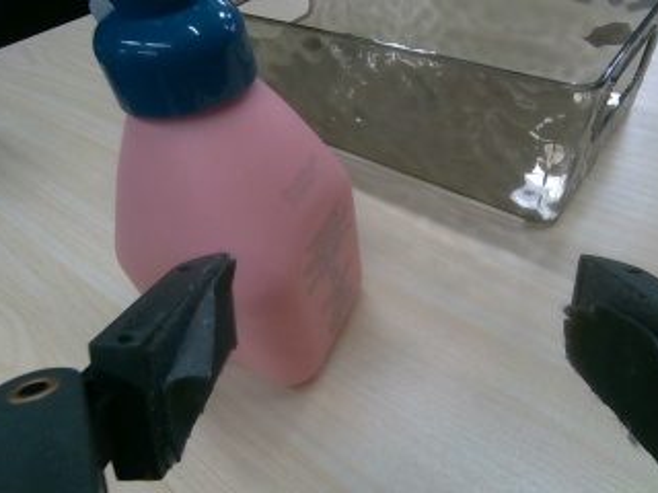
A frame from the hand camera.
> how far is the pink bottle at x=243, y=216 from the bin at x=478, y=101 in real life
128 mm
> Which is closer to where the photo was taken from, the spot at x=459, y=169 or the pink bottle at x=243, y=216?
The pink bottle at x=243, y=216
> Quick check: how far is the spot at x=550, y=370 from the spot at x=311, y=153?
125 mm
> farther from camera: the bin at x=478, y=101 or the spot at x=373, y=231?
The spot at x=373, y=231
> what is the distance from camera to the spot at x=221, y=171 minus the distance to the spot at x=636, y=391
47 mm
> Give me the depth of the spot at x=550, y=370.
171 mm
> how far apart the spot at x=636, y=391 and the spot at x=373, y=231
170 mm
